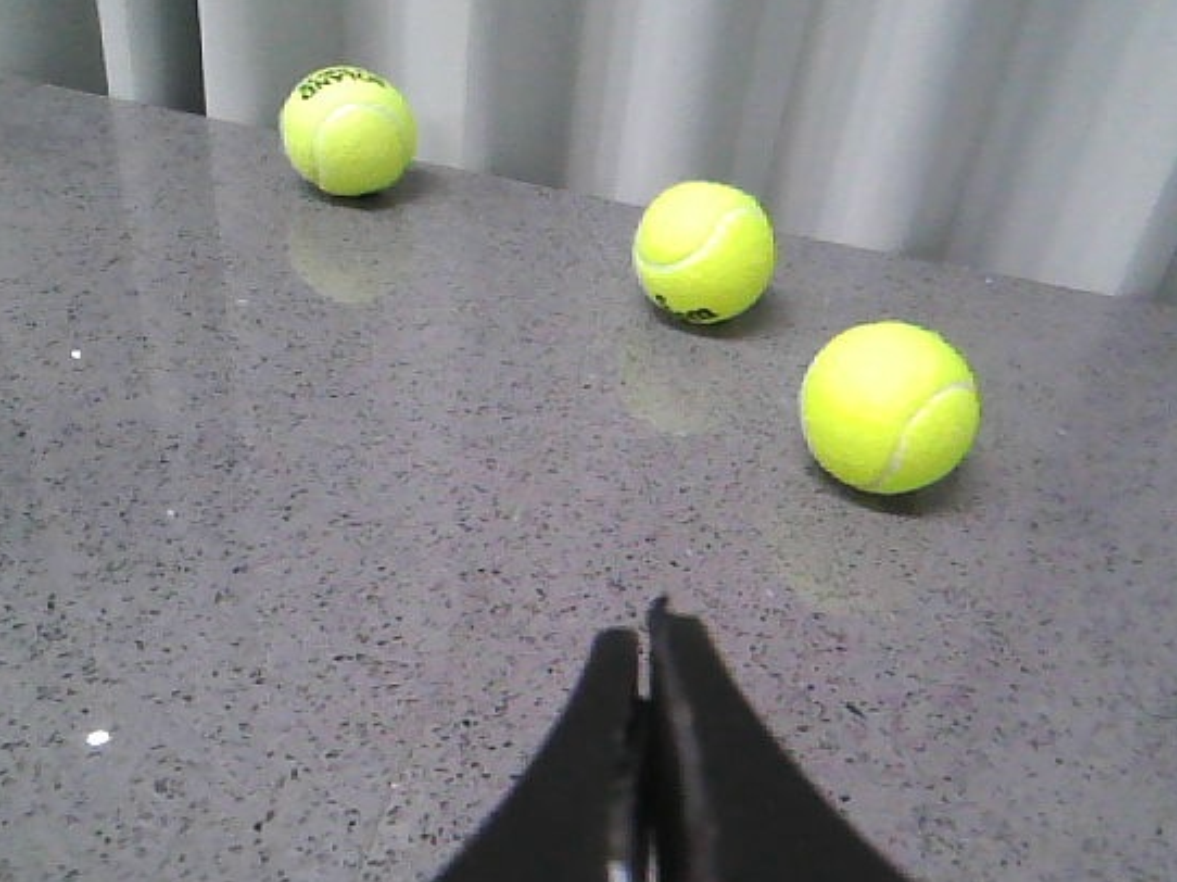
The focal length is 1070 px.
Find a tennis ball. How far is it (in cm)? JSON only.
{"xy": [346, 120], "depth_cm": 54.3}
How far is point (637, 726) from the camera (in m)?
0.091
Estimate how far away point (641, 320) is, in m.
0.517
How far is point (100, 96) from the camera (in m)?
0.653
